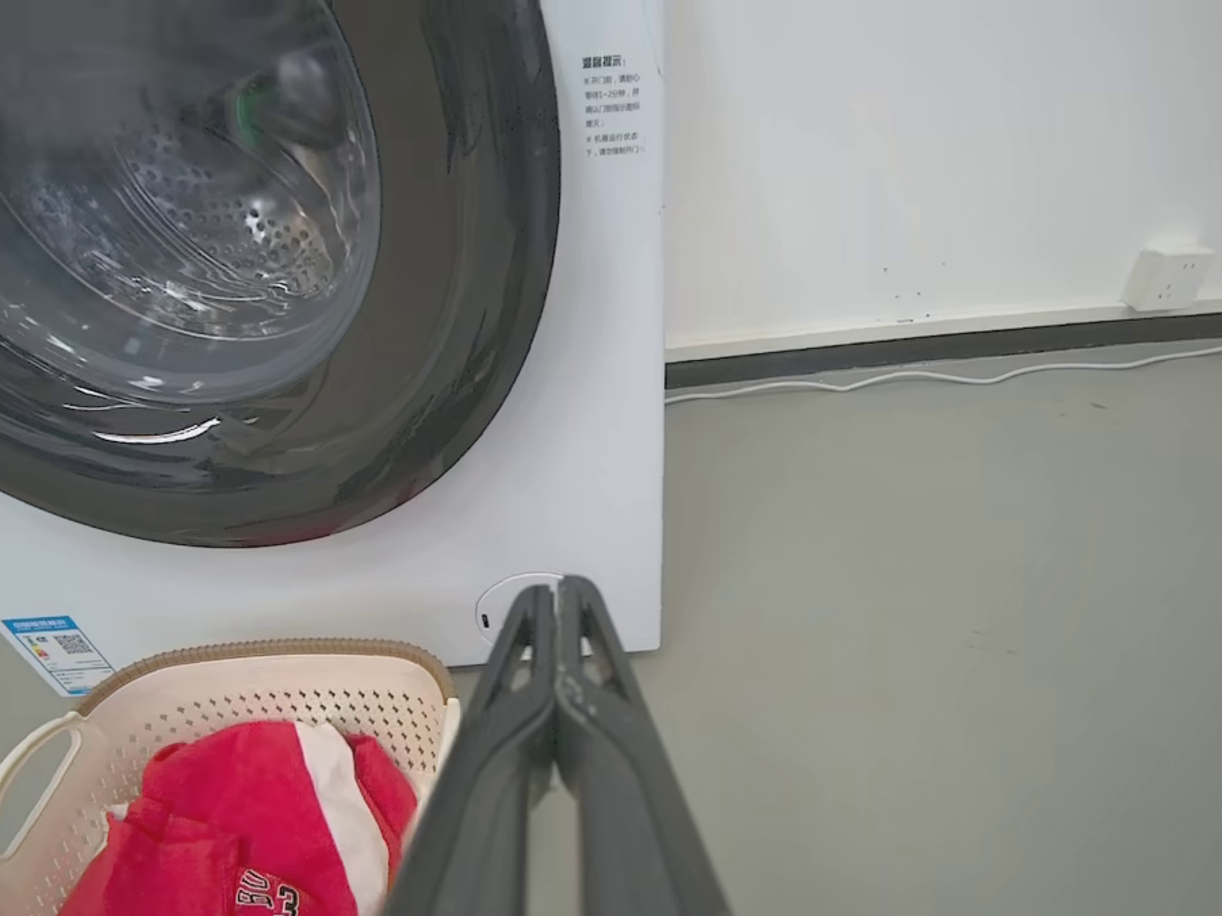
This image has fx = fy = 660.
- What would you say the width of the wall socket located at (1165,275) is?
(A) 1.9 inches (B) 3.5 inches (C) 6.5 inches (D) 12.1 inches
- (B) 3.5 inches
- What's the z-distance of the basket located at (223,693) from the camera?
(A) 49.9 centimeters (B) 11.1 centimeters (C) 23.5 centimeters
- (A) 49.9 centimeters
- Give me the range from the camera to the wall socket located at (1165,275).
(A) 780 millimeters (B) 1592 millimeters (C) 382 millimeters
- (A) 780 millimeters
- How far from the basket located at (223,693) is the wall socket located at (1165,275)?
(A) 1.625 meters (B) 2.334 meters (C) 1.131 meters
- (C) 1.131 meters
